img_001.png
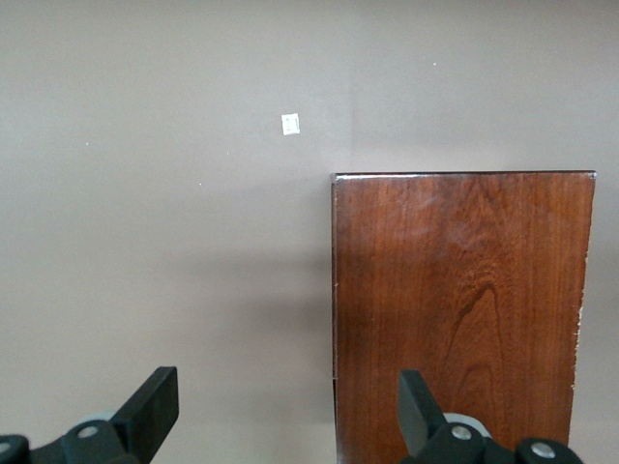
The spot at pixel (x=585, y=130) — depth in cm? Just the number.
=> 56.0
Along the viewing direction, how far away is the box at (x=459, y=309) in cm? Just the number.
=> 38.8
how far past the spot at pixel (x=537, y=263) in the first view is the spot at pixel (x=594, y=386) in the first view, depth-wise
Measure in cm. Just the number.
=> 24.5
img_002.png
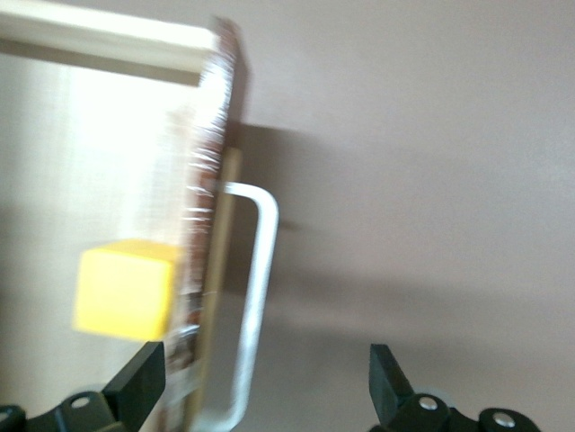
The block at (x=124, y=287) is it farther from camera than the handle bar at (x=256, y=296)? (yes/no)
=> No.
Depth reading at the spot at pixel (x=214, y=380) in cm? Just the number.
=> 38.1
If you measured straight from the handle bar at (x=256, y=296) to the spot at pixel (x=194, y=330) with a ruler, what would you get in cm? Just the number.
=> 4.9
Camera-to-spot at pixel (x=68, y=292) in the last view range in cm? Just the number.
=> 25.8
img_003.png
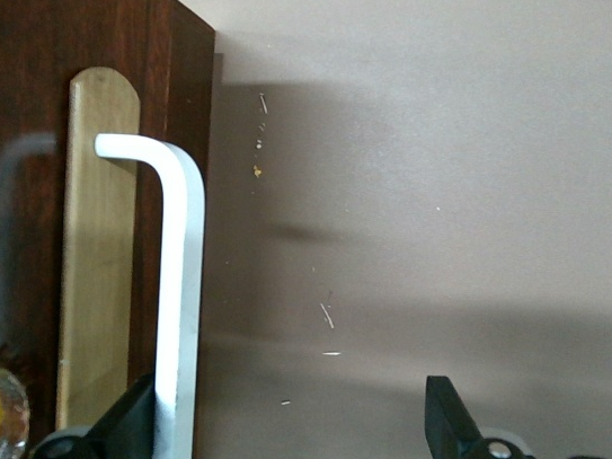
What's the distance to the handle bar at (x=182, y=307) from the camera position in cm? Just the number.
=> 13.5
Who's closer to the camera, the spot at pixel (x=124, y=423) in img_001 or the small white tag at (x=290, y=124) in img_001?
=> spot at pixel (x=124, y=423) in img_001
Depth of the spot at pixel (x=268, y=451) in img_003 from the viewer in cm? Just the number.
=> 29.6
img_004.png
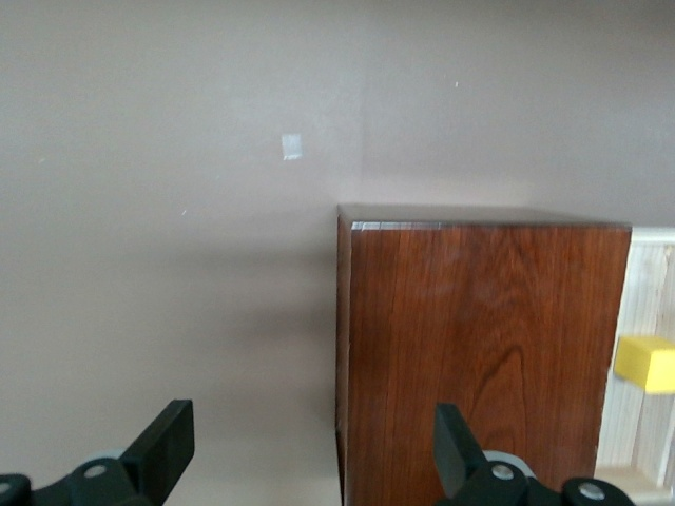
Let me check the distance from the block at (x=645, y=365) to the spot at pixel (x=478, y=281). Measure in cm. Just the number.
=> 25.6
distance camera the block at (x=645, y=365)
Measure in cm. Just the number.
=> 45.3
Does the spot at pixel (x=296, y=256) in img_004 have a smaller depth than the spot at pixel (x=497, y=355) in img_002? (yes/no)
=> No.
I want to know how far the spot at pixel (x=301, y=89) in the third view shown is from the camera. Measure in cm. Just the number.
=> 27.4
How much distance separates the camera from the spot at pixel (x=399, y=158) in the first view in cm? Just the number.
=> 57.0
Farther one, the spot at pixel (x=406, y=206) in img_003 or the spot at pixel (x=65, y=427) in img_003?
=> spot at pixel (x=406, y=206) in img_003
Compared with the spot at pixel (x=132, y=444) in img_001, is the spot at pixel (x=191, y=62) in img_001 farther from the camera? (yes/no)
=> Yes.
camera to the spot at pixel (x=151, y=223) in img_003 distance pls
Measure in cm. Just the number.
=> 18.1
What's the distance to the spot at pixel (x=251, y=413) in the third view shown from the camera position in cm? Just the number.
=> 29.8
